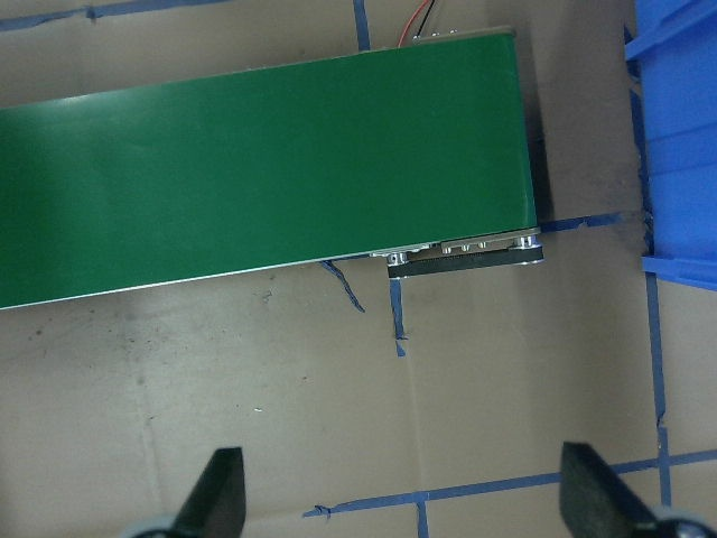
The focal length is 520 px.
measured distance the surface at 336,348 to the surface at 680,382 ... 32.9cm
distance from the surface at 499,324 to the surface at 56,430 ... 42.4cm
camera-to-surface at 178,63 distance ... 46.0cm
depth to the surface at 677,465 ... 50.0cm
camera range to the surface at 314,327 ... 48.2cm
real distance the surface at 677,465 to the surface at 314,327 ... 37.4cm
